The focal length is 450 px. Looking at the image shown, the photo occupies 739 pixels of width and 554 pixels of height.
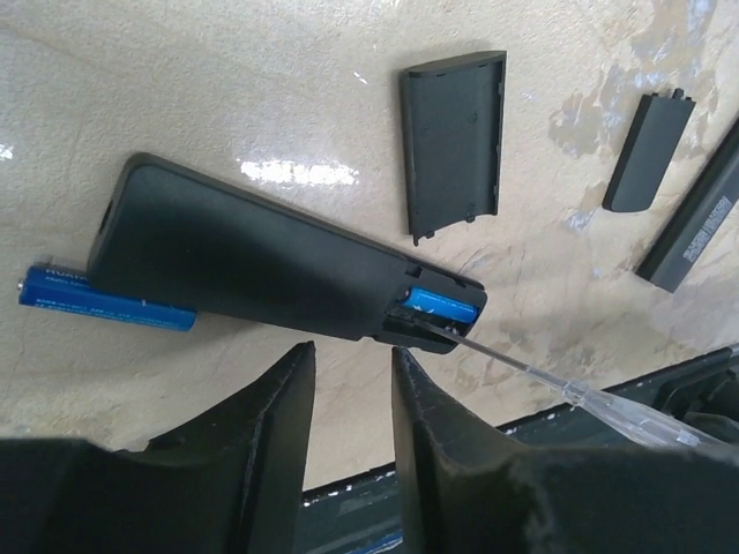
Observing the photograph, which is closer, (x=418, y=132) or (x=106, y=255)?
(x=106, y=255)

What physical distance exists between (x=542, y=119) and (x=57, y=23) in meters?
0.160

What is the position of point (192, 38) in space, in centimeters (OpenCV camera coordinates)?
(-4.5, -5.9, 10.9)

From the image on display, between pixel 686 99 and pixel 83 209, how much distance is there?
25.4 centimetres

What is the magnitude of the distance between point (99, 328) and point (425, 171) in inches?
4.53

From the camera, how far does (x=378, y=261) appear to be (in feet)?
0.514

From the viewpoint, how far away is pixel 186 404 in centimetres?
16.0

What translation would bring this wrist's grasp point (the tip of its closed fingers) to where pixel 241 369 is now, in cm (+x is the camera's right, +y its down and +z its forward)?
(-4.1, 0.8, 1.7)

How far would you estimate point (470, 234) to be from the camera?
7.52 inches

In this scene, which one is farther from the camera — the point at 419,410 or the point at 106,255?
the point at 106,255

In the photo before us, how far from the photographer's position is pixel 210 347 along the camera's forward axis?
0.154m

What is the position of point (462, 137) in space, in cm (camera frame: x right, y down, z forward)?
(3.0, -5.0, 15.8)

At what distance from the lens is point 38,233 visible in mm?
113

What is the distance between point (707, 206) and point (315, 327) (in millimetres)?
245

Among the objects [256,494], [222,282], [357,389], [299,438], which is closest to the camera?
[256,494]

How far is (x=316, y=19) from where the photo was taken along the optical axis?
0.121m

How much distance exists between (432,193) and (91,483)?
0.146 m

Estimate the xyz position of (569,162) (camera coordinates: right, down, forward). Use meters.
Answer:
(0.087, -0.053, 0.201)

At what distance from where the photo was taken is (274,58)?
12.1 centimetres

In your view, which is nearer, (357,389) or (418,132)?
(418,132)

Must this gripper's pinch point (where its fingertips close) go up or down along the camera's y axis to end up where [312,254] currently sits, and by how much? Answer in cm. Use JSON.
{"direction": "up", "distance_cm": 3.3}

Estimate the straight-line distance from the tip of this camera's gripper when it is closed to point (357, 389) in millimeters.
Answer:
59

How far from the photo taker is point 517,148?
7.12 inches

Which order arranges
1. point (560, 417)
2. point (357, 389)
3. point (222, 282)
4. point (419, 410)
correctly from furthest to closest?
point (560, 417), point (357, 389), point (222, 282), point (419, 410)

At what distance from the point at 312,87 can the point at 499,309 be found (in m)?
0.145

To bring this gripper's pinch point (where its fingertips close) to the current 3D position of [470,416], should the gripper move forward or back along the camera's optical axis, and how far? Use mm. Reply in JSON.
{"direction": "back", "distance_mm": 59}

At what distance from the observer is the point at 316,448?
0.682ft
